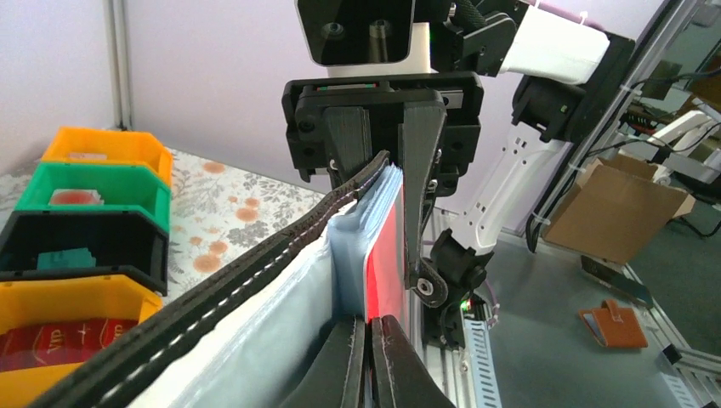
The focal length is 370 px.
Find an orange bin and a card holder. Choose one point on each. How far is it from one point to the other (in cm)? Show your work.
Orange bin: pixel (81, 144), depth ≈ 66.4 cm
Card holder: pixel (609, 320), depth ≈ 68.8 cm
Gap across the image ≈ 103.3 cm
Depth gap = 68.8 − 66.4 = 2.4 cm
Straight-line distance = √(gap across the image² + depth gap²) = √(103.3² + 2.4²) = 103.3 cm
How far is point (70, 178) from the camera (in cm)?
57.8
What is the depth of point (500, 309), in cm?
68.3
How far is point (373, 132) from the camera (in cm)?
18.0
